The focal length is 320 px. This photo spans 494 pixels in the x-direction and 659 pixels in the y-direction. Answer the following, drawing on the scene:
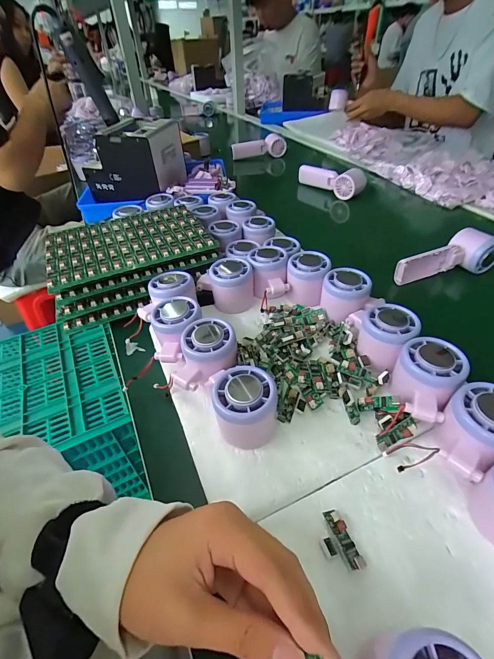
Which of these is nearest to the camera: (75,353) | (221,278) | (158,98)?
(221,278)

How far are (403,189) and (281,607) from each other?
0.838 m

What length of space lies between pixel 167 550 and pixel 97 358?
763mm

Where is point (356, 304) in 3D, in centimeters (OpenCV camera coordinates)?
(12.8, -2.9, 37.5)

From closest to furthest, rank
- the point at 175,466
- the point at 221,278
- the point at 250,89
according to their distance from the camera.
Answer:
the point at 175,466 < the point at 221,278 < the point at 250,89

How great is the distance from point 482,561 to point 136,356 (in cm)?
37.6

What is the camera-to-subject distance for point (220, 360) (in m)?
0.314

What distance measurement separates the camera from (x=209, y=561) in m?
0.187

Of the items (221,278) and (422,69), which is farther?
(422,69)

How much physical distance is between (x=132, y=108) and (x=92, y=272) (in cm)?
110.2

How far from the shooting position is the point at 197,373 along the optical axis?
1.075ft

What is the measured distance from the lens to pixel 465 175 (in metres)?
0.709

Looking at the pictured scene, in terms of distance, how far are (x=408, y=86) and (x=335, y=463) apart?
139.8 centimetres

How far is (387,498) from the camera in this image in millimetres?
259

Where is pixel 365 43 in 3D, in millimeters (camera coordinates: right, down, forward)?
(370, -891, 1001)

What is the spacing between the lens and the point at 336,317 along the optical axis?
393 mm

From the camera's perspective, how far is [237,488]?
10.52 inches

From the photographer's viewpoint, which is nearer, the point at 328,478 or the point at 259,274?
the point at 328,478

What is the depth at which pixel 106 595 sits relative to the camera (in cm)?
18.8

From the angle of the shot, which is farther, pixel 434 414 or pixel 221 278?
pixel 221 278

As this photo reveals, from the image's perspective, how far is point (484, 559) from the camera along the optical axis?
0.743 ft

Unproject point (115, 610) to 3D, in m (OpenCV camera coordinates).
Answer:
(-0.076, 0.162, 0.186)

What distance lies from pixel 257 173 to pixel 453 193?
54.5 centimetres
